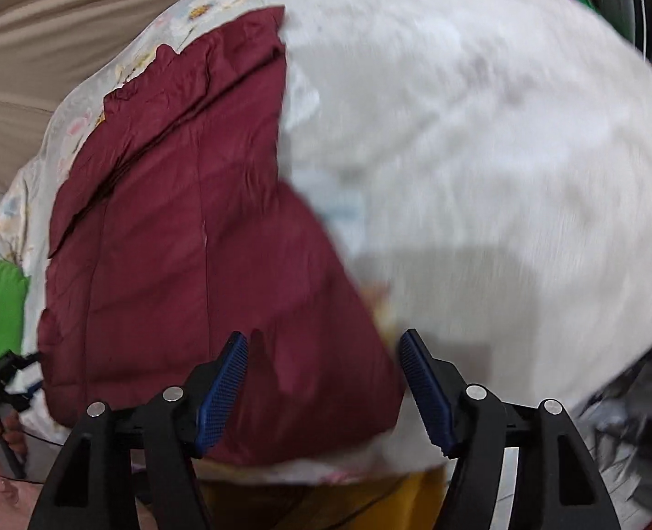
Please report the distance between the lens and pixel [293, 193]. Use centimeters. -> 17.0
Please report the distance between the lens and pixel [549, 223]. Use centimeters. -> 11.4
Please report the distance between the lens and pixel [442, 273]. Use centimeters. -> 13.3
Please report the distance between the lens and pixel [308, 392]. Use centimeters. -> 12.6
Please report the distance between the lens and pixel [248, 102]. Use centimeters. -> 20.7
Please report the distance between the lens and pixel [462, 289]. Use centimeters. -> 12.7
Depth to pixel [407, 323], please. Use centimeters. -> 13.3
